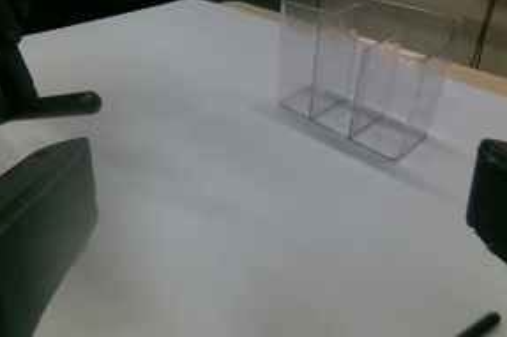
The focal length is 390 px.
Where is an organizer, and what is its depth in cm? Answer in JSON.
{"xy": [364, 44], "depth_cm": 27.4}
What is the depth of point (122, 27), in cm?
56.3
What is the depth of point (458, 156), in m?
0.300
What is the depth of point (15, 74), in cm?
22.4
